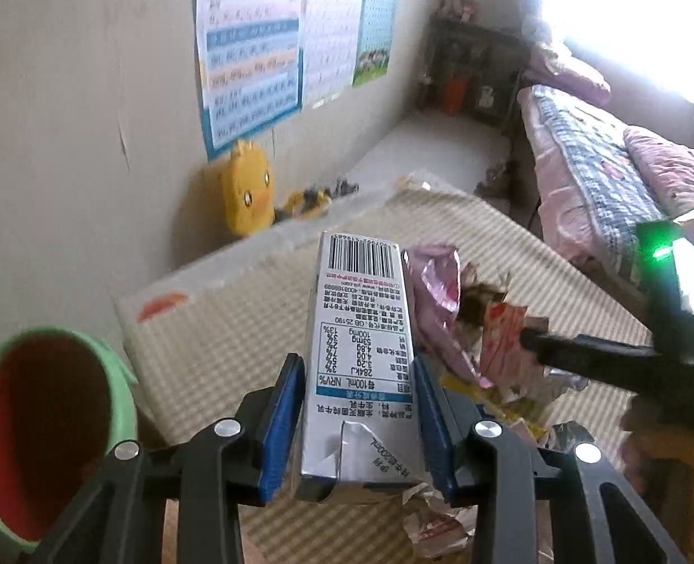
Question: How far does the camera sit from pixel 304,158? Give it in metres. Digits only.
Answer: 1.056

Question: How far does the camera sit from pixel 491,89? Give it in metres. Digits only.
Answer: 1.963

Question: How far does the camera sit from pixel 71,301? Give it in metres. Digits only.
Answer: 0.443

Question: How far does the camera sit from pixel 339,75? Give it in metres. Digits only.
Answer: 1.031

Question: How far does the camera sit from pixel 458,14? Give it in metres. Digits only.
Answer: 1.778

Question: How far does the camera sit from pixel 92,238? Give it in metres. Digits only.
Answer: 0.457

